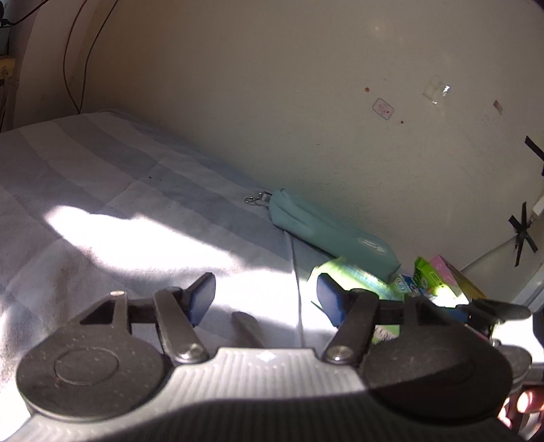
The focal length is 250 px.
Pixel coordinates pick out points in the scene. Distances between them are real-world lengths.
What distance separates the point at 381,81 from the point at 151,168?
34.4 centimetres

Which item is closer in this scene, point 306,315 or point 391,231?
point 306,315

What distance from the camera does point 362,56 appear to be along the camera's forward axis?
29.9 cm

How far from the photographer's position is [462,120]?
30.6 cm

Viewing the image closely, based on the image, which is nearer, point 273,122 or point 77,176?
point 77,176

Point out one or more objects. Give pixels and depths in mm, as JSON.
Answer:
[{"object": "sunlit striped bedsheet", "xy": [101, 204], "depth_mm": 188}, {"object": "pouch", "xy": [326, 231], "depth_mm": 305}]

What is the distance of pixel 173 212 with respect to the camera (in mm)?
233

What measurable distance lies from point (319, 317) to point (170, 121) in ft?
1.207

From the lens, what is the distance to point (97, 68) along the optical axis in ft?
1.129

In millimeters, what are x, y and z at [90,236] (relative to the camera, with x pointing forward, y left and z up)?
(158, 130, -13)

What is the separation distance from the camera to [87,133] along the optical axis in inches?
10.22

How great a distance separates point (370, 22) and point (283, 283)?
383mm

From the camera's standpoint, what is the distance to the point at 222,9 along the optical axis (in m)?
0.288

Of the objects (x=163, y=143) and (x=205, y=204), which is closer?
(x=205, y=204)

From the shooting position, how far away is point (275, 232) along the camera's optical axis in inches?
11.85

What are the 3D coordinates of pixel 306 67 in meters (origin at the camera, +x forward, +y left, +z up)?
(0.321, -0.062, 0.222)

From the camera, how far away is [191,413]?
0.041m

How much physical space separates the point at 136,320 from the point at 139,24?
0.469 metres
